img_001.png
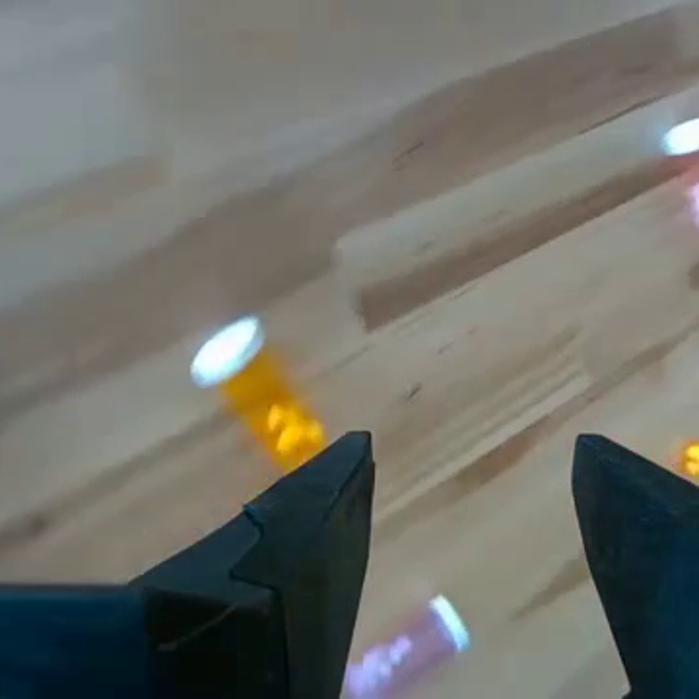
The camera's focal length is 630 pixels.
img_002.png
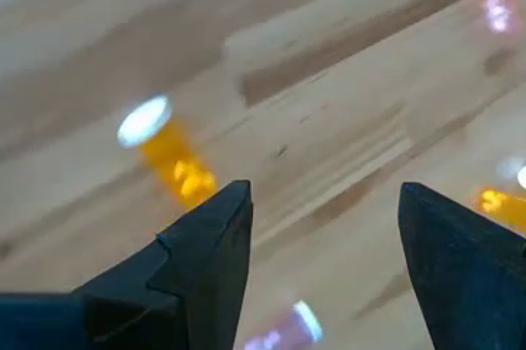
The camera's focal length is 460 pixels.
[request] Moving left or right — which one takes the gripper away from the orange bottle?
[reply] right
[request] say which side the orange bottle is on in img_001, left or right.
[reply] left
